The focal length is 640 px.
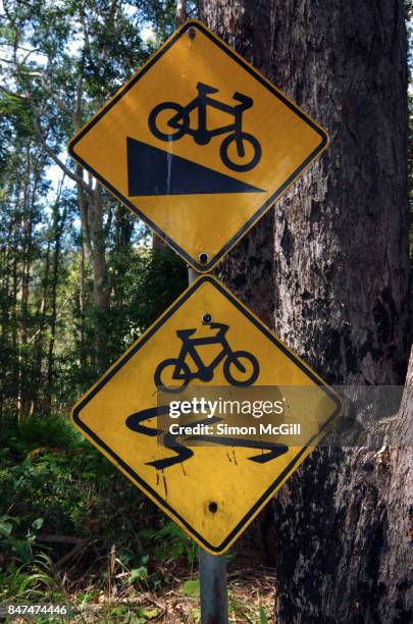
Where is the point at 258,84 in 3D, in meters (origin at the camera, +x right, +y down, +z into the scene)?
(0.20, -0.87, 2.46)

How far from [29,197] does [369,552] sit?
27.6 m

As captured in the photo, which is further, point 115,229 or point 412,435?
point 115,229

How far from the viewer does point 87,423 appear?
2303 millimetres

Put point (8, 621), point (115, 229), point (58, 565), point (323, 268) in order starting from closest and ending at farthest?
point (323, 268) → point (8, 621) → point (58, 565) → point (115, 229)

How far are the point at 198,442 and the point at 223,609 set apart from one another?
56cm

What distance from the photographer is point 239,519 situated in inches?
88.9

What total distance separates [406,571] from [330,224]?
1484 mm

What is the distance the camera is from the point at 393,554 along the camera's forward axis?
2.49 meters

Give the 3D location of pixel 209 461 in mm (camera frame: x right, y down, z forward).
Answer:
(11, 530, 2283)

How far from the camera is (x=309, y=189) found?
3.02 metres

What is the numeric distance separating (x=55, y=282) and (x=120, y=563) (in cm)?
1759

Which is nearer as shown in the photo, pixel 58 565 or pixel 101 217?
pixel 58 565

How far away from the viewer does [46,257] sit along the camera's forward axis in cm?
2325

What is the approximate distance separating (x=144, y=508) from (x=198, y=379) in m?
3.77

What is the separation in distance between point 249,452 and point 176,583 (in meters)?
2.83

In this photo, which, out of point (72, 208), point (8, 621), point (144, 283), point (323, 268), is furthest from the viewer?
point (72, 208)

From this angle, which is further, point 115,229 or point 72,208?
point 72,208

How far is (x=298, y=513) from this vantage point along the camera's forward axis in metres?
2.84

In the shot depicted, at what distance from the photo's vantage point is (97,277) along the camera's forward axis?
22297 millimetres

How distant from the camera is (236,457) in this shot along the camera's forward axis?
90.0 inches

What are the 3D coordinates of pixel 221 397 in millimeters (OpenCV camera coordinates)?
(55, 304, 2295)

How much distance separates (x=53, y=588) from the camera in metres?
4.61
